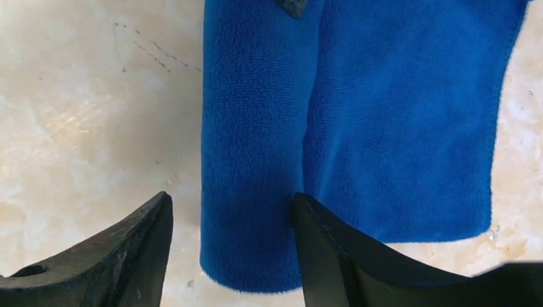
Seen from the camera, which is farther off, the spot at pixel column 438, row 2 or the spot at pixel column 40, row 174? Given the spot at pixel column 438, row 2 and the spot at pixel column 40, row 174, the farther one from the lens is the spot at pixel column 438, row 2.
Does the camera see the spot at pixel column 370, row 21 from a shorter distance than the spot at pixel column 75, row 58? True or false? False.
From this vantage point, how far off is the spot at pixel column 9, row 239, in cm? The distance from the camera to the spot at pixel column 9, row 239 is 16.9 cm.
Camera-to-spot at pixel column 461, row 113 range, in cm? The distance from the camera to the spot at pixel column 461, row 113 is 21.5 cm.
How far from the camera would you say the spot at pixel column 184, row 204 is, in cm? The camera sees the spot at pixel column 184, row 204 at a depth of 19.2 cm.
